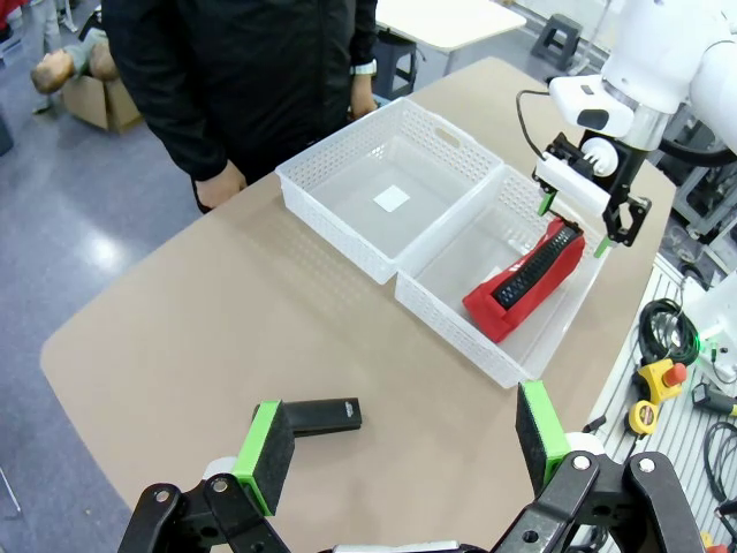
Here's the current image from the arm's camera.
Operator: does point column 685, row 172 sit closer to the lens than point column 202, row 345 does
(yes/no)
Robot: No
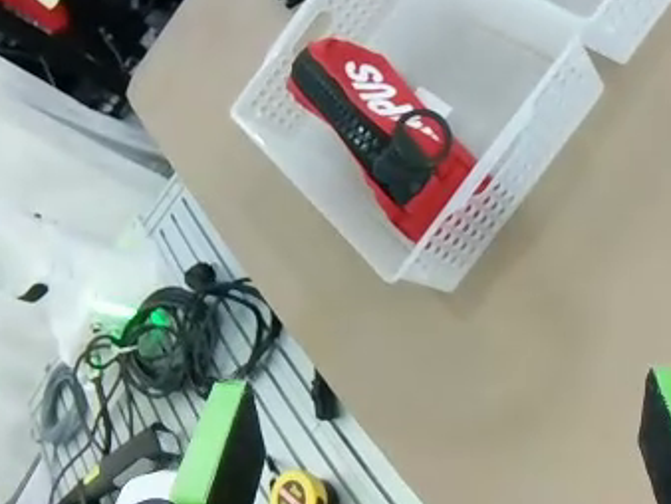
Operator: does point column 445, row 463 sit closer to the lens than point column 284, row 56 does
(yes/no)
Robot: Yes
